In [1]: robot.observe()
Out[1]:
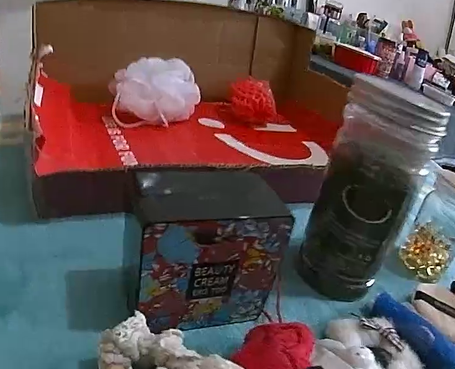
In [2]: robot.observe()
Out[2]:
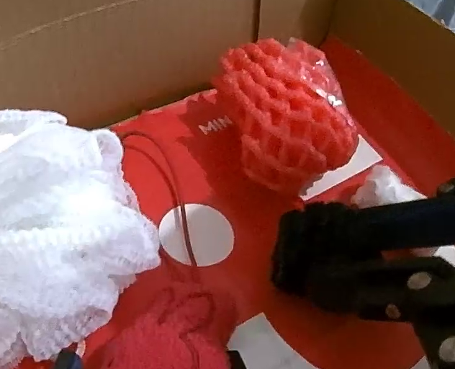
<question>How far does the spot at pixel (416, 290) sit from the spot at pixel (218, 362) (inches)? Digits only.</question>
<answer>2.3</answer>
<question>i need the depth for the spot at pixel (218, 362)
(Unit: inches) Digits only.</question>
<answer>3.8</answer>
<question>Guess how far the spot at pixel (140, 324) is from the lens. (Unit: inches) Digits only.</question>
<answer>4.1</answer>
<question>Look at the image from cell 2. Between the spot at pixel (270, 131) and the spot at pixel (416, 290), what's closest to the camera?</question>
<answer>spot at pixel (416, 290)</answer>
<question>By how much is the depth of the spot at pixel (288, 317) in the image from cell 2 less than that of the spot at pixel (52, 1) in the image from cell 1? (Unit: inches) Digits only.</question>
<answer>9.2</answer>
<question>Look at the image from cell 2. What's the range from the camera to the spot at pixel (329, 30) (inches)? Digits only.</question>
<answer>9.2</answer>
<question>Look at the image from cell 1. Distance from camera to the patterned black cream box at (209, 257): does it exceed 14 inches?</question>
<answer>no</answer>
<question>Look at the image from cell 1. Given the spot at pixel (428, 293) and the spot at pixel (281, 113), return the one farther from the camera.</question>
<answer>spot at pixel (281, 113)</answer>
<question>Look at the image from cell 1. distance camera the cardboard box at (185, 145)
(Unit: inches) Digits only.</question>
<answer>14.5</answer>
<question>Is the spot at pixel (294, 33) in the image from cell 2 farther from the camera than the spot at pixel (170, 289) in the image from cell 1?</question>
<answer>yes</answer>
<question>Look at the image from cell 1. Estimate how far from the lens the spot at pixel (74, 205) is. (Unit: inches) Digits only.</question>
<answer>9.1</answer>
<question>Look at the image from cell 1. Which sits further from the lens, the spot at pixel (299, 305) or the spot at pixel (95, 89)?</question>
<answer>spot at pixel (95, 89)</answer>
